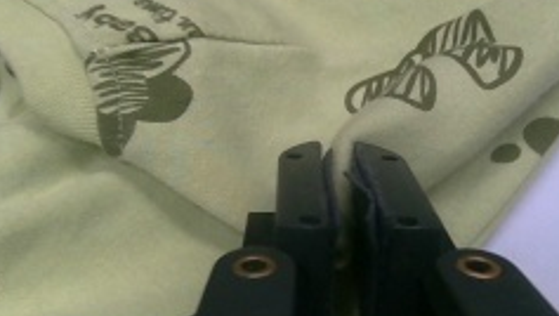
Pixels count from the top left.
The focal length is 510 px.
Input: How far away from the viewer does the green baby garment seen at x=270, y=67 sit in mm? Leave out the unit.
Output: 116
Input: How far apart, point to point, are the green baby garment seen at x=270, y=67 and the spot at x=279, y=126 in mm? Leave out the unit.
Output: 15
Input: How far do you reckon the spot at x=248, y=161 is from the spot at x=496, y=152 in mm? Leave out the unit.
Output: 58
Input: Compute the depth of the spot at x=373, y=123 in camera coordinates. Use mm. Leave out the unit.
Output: 103
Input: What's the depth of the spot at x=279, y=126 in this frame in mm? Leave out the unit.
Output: 110
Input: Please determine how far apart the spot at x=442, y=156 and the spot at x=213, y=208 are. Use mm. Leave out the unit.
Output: 48
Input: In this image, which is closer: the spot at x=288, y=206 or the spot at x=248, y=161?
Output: spot at x=288, y=206
